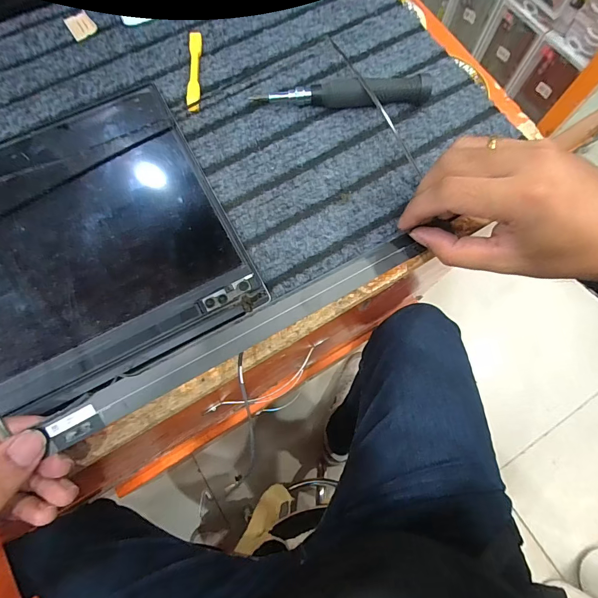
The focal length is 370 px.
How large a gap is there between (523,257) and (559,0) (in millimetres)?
720

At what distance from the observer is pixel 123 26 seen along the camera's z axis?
0.330 m

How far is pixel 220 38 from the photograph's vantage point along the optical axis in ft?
1.085

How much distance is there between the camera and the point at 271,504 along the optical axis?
0.586 m

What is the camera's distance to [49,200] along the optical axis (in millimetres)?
276

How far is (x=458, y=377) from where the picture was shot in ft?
1.584

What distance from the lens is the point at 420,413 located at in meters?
0.463

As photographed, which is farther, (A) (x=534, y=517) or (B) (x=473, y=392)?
(A) (x=534, y=517)

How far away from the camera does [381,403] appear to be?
50.3 centimetres

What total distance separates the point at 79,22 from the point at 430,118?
0.318m

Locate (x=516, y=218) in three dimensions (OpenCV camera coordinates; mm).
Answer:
(121, -45, 206)

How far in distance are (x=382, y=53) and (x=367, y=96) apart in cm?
6.6

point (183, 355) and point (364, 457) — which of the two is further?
point (364, 457)

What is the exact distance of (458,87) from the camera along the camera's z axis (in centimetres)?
32.1

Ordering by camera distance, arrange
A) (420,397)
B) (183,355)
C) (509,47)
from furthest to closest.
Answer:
1. (509,47)
2. (420,397)
3. (183,355)

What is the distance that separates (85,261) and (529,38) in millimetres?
890

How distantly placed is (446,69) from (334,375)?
0.786 metres

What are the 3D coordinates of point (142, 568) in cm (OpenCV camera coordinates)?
(-18.3, 31.5, 43.4)

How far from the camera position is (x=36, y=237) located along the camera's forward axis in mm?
268

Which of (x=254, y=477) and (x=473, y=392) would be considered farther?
(x=254, y=477)

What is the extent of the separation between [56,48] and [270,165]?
0.220 m

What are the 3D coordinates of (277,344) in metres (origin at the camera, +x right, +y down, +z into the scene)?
(-0.015, 0.032, 0.260)

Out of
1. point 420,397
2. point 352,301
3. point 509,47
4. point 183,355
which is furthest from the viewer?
point 509,47
